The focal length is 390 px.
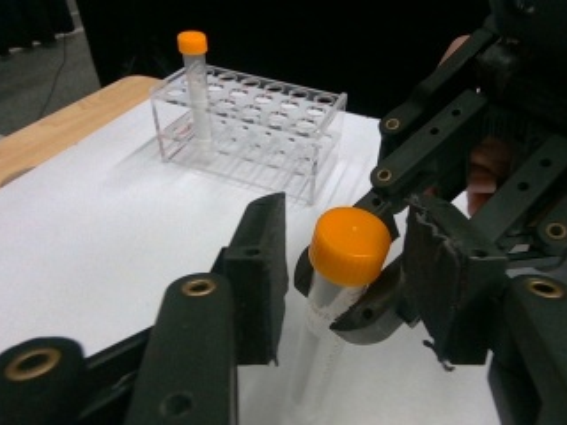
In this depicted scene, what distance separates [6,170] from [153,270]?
0.22 m

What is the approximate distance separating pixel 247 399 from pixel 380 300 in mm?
139

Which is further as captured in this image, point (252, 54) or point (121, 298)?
point (252, 54)

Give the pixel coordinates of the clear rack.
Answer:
[243, 121]

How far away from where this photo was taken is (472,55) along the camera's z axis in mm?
142

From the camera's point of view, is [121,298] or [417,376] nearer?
[417,376]

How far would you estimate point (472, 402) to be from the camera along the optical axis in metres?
0.22

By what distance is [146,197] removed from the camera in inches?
13.41

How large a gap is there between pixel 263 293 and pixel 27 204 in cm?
32.5

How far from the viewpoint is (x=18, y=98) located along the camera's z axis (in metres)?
1.75

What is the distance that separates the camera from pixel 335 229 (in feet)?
0.34

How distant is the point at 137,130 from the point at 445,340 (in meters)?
0.41

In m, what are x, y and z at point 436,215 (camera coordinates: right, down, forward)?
(0.033, 0.001, 0.081)

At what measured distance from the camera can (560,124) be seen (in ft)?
0.39

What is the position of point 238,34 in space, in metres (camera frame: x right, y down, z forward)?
(-0.121, -0.486, 1.060)

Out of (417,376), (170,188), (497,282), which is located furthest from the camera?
(170,188)

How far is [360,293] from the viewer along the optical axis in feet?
0.37

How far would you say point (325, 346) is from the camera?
0.419 ft
